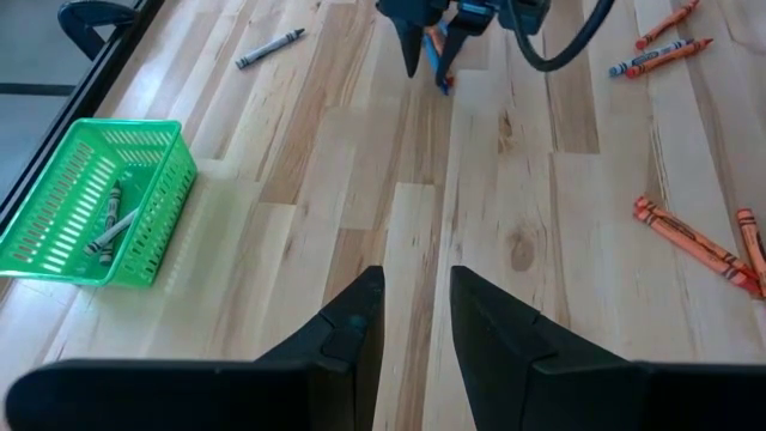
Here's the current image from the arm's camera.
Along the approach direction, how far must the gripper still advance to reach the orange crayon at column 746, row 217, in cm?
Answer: 17.8 cm from the fingertips.
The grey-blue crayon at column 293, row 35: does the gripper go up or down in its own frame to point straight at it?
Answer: For pointing at the grey-blue crayon at column 293, row 35, the required vertical shift in gripper coordinates is up.
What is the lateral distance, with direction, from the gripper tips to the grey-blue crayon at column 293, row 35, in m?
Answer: Should be 0.120 m to the left.
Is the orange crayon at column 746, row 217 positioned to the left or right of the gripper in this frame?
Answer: Right for the orange crayon at column 746, row 217.
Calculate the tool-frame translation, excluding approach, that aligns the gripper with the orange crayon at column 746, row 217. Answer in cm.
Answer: Aligning the claw with the orange crayon at column 746, row 217 in the end effector's frame takes 26.2 cm to the right and 4.3 cm down.
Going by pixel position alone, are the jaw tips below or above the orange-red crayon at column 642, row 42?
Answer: The jaw tips appear below the orange-red crayon at column 642, row 42 in the image.
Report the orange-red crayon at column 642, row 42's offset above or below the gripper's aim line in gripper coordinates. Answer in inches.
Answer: The up/down offset of the orange-red crayon at column 642, row 42 from the tool axis, in the end effector's frame, is 3.6 in up.
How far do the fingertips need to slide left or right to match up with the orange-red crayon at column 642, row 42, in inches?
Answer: For the orange-red crayon at column 642, row 42: 9.7 in to the right.
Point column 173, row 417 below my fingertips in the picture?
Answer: Yes.
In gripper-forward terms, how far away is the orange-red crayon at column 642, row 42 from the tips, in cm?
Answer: Around 32.7 cm to go.
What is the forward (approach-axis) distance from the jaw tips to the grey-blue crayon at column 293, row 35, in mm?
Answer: That'd be 406 mm.
